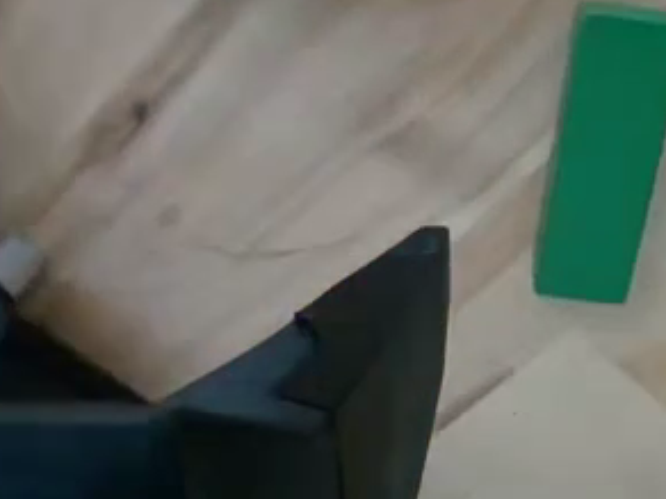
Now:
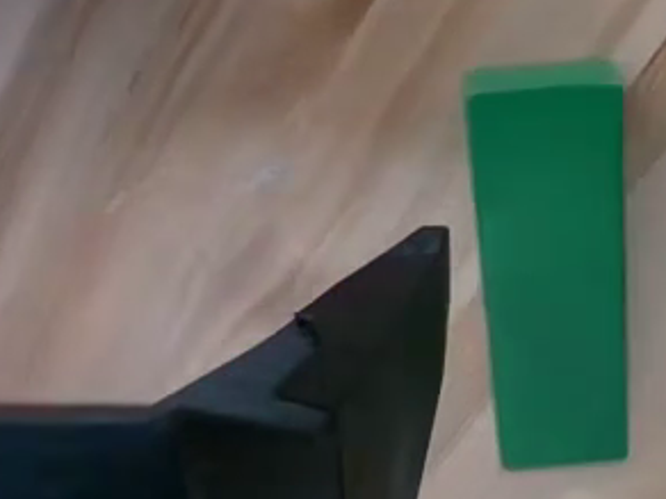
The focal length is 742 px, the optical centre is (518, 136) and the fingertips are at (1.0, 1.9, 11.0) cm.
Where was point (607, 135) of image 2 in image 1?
out of view
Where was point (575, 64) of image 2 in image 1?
[657, 11]
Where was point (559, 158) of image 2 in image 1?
[642, 69]
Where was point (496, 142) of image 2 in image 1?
[593, 52]
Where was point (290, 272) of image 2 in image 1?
[411, 122]
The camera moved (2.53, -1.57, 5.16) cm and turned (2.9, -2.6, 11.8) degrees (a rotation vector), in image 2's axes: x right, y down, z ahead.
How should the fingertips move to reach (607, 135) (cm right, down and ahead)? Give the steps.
In image 1: out of view, so can't triangulate
Depth ≈ 11.5 cm
Right of the camera = (x − centre x) × depth ÷ focal length = (607 − 518) × 11.5 ÷ 742 = 1.4 cm
Down from the camera = (y − centre y) × depth ÷ focal length = (135 − 136) × 11.5 ÷ 742 = 0.0 cm
From the fingertips = (right, down, depth) − fingertips = (1.4, 0.0, 11.5) − (1.0, 1.9, 11.0) = (0.4, -1.9, 0.5) cm
Would the fingertips close on that exact spot? maybe
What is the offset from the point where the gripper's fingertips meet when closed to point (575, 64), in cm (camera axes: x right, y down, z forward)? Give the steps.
In image 1: (657, 11)
Lens distortion: small
Without the rotation = (657, 11) rotated by (-2.9, 2.6, -11.8) degrees = (666, 19)
Shift in x = 666 − 575 = 91 px
Pixels from centre = 666 − 518 = 148 px
Depth = (focal length × move right − pixels from centre × move ahead) ÷ shift = (742 × 2.53 − 148 × 5.16) ÷ 91 = (1877.26 − 763.68) ÷ 91 = 1113.58 ÷ 91 = 12.2 cm
Right of the camera = (x − centre x) × depth ÷ focal length = (575 − 518) × 12.2 ÷ 742 = 0.9 cm
Down from the camera = (y − centre y) × depth ÷ focal length = (64 − 136) × 12.2 ÷ 742 = -1.2 cm
From the fingertips = (right, down, depth) − fingertips = (0.9, -1.2, 12.2) − (1.0, 1.9, 11.0) = (-0.1, -3.1, 1.2) cm
Would the fingertips close on that exact spot? no
